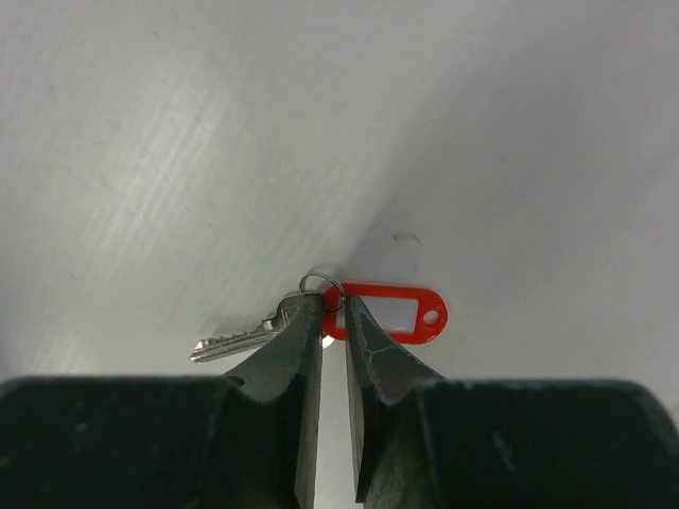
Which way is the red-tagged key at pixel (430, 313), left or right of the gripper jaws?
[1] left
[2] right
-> 2
